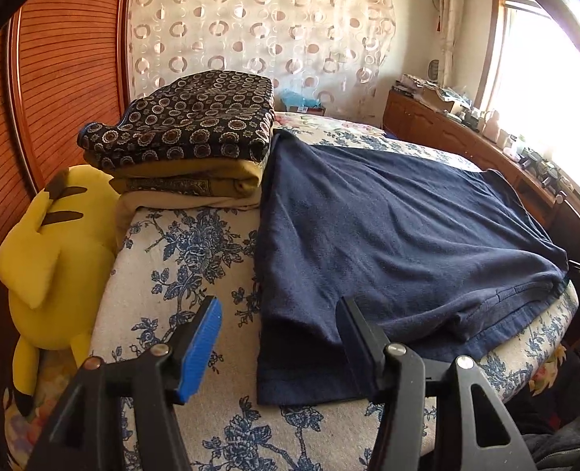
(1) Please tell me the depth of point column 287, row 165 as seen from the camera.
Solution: I'd estimate 240 mm.
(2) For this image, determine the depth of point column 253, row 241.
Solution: It's about 198 mm away.
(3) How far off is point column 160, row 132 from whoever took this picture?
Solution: Looks like 166 mm.
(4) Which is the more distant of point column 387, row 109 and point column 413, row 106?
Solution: It's point column 387, row 109.
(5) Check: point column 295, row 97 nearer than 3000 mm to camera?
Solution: yep
